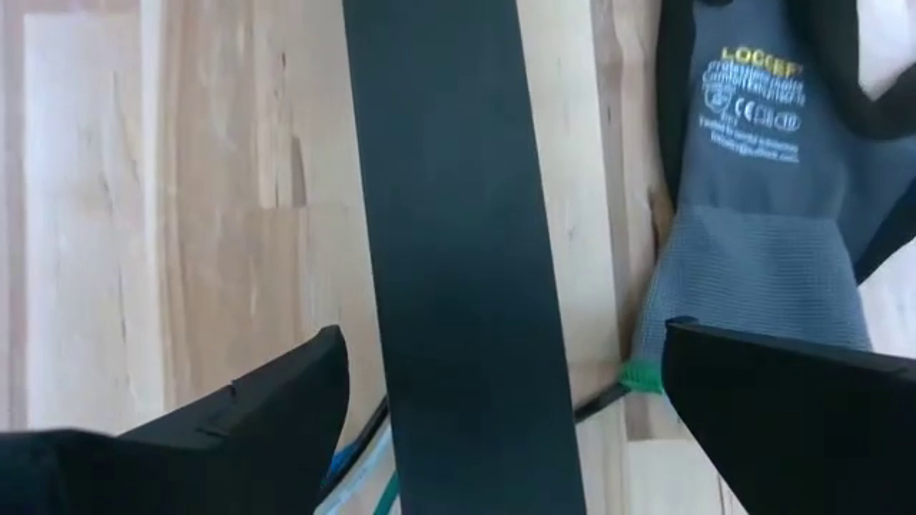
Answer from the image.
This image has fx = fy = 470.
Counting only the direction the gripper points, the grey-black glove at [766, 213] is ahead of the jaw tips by 0.068 m.
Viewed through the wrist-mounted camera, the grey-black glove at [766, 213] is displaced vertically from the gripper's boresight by 0.013 m up.
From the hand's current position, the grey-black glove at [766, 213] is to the right.
